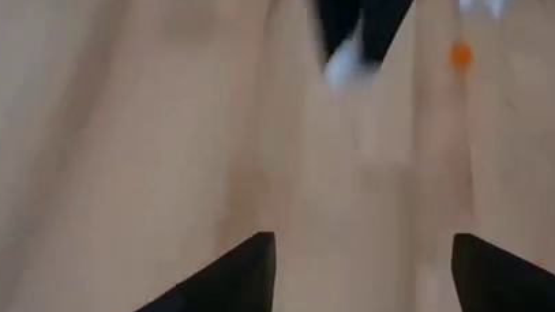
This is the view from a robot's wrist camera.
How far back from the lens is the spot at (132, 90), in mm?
It's roughly 363 millimeters from the lens.
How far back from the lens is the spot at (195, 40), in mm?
It's roughly 392 millimeters from the lens.
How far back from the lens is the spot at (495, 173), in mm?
It's roughly 341 millimeters from the lens.
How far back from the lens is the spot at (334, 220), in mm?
It's roughly 316 millimeters from the lens.
